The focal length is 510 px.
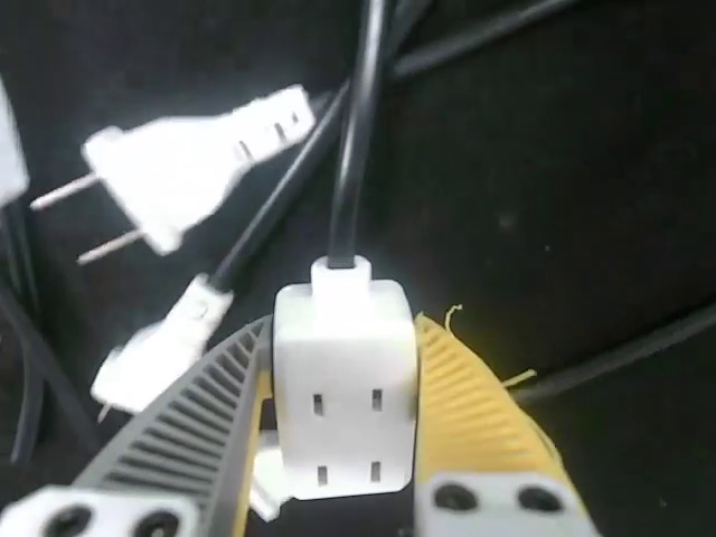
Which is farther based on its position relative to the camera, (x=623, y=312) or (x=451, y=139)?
(x=623, y=312)

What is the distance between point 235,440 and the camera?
8.9cm

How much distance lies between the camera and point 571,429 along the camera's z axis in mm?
137

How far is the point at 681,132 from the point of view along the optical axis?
9.6 centimetres

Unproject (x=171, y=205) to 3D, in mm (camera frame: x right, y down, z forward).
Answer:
(-31, -10, 92)

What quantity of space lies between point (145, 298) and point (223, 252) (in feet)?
0.073

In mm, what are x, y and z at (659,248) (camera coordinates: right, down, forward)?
(66, -2, 107)

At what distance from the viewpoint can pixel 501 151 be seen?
3.83 inches

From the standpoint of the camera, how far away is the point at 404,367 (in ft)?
0.316

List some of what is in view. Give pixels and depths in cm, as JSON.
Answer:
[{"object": "white socket", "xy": [341, 392], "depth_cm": 9.7}, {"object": "small plug", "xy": [157, 356], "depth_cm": 10.9}, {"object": "big plug", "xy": [185, 173], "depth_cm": 9.0}]

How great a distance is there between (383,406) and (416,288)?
28 millimetres

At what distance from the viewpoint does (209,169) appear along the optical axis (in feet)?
0.293

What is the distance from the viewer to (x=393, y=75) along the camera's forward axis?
3.57 inches

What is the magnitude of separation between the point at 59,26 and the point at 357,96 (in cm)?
5.3

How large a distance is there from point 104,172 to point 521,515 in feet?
0.280

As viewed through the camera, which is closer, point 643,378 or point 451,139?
point 451,139

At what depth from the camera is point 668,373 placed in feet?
0.414

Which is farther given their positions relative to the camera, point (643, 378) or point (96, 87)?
point (643, 378)
